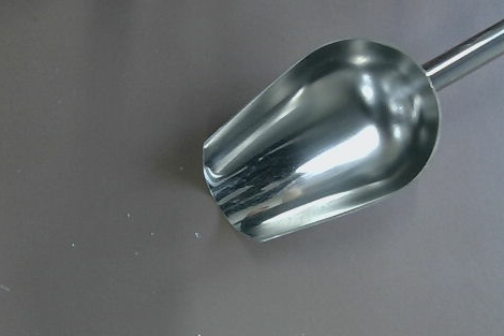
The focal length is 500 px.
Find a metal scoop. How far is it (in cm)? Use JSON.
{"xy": [342, 130], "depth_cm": 29.8}
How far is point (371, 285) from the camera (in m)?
0.322
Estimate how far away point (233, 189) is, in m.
0.305
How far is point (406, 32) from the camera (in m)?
0.335
